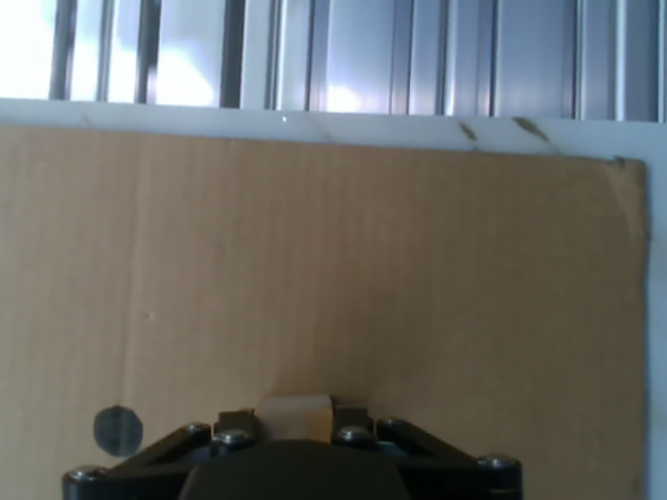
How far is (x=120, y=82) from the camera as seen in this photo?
11.16 inches

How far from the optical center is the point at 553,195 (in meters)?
0.282

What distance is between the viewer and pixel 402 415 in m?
0.270

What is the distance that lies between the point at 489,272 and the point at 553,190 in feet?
0.152

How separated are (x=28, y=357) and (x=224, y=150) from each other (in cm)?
12.2

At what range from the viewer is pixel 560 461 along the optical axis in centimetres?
27.3

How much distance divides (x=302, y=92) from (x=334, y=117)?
0.019 m

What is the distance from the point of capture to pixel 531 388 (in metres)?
0.275

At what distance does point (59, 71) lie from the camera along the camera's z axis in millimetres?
282

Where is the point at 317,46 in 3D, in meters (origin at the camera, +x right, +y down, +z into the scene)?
(-0.007, -0.094, 0.289)

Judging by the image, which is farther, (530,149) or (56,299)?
(530,149)

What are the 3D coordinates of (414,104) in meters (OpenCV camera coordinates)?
(0.037, -0.066, 0.289)

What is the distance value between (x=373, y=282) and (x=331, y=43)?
11.2cm

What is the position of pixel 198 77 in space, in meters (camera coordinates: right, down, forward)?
(-0.062, -0.079, 0.285)

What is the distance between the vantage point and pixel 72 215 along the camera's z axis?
269mm

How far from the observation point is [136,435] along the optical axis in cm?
26.4

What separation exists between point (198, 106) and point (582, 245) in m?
0.182

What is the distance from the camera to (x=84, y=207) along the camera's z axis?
0.270 meters

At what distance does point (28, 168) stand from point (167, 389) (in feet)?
0.375

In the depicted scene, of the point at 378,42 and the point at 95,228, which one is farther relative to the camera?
the point at 378,42

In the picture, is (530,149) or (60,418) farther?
(530,149)
